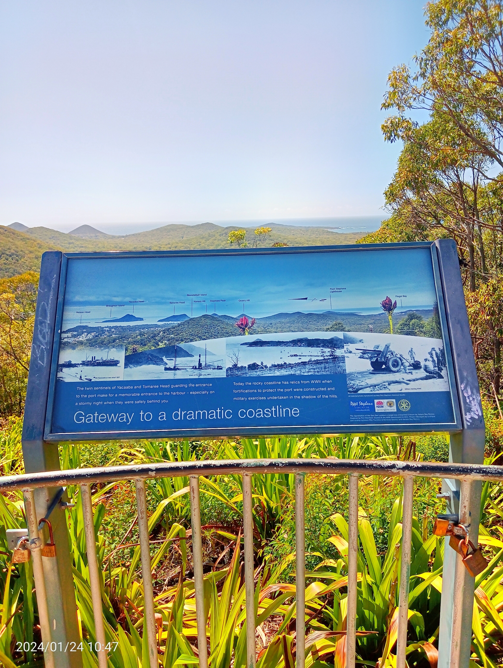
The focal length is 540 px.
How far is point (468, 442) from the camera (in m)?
1.11
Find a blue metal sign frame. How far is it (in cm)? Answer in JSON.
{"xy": [448, 323], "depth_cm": 119.1}
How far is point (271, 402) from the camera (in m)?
1.16
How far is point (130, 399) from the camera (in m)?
1.17
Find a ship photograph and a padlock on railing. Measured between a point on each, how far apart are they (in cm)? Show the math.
Ship photograph: at (90, 364), depth ~ 120.4 cm
Padlock on railing: at (468, 552), depth ~ 95.4 cm
Difference across the image ~ 81.2 cm
Depth difference = 120.4 - 95.4 = 25.0 cm
Total distance = sqrt(difference across the image**2 + depth difference**2) = sqrt(81.2**2 + 25.0**2) = 85.0 cm
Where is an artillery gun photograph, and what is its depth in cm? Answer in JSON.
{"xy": [393, 363], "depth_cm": 119.2}
